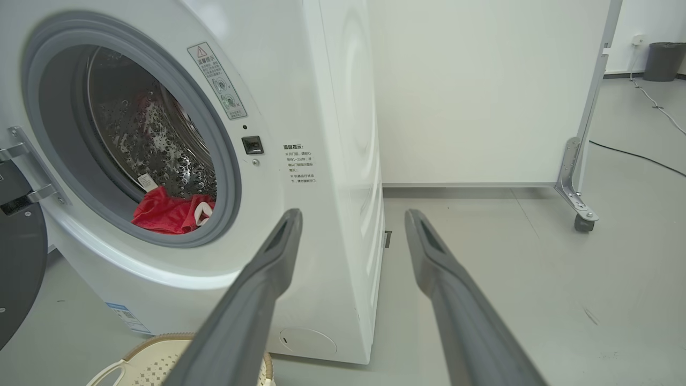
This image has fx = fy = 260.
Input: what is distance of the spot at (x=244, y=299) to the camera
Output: It's about 7.1 cm away.
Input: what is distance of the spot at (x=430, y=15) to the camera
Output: It's about 64.2 cm away.
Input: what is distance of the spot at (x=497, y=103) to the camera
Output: It's about 72.7 cm away.
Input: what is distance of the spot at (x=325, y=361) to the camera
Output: It's about 53.6 cm away.
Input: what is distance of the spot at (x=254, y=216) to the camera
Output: It's about 35.8 cm away.
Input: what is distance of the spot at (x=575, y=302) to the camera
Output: It's about 56.7 cm away.
